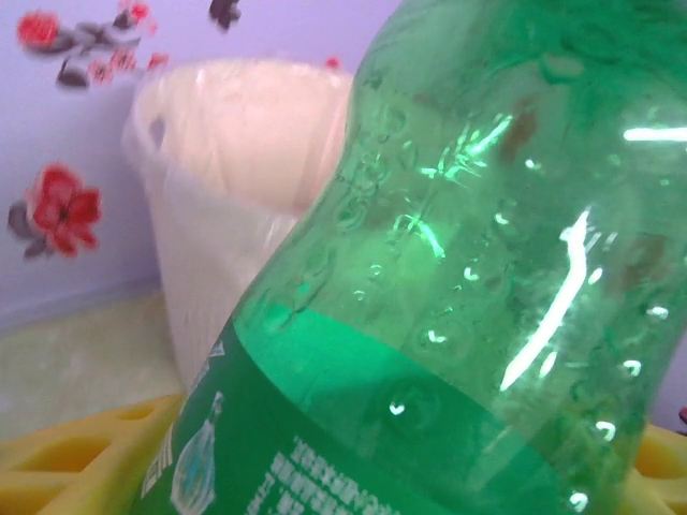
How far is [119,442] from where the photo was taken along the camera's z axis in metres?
0.069

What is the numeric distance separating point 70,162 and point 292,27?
27.6 cm

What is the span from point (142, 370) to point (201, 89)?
0.301 metres

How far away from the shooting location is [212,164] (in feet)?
1.385

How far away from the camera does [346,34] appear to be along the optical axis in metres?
0.515

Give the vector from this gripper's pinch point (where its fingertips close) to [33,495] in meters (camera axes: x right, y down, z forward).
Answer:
(-0.045, 0.004, -0.036)

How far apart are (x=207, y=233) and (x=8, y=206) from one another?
315 mm

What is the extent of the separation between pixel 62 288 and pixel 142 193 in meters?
0.151

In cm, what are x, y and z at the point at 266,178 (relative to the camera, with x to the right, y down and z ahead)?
(-8.7, -8.9, 47.7)

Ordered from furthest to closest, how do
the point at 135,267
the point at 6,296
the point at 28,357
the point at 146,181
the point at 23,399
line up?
1. the point at 135,267
2. the point at 6,296
3. the point at 28,357
4. the point at 23,399
5. the point at 146,181

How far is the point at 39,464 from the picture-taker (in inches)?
2.63

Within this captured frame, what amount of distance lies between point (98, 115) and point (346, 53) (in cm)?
29.8

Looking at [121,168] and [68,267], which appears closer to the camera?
[121,168]

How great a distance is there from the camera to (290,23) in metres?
0.464

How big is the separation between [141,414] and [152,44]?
1.383 feet

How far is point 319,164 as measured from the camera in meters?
0.480

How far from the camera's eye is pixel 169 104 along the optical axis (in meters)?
0.339

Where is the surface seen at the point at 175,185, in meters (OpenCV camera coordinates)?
(-0.091, -0.039, 0.227)

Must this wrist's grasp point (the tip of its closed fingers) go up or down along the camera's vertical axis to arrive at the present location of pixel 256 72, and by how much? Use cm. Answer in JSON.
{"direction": "up", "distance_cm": 20.6}

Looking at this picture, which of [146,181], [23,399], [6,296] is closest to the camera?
[146,181]

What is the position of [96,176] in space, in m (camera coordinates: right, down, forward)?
(-0.263, -0.086, 0.445)

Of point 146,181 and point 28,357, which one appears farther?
point 28,357

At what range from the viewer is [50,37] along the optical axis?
1.152 ft

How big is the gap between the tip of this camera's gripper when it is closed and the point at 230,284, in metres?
0.175

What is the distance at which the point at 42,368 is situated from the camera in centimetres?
43.4

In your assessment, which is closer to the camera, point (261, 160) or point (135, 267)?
point (261, 160)

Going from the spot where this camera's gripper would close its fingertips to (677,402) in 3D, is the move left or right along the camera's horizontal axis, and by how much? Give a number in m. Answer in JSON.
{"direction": "right", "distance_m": 0.462}
